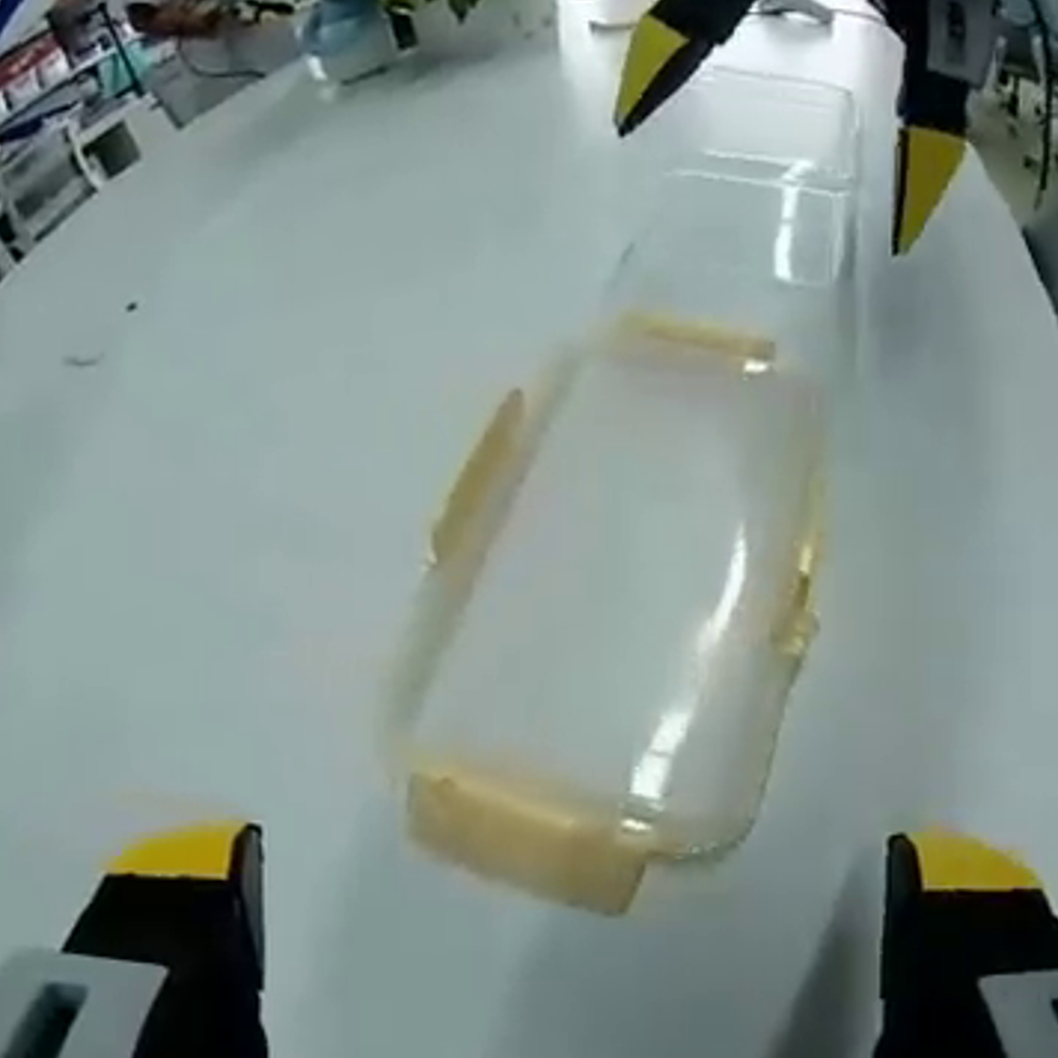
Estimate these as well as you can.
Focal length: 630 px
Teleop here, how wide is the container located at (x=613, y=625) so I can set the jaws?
0.118 m.

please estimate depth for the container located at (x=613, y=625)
0.183 m.

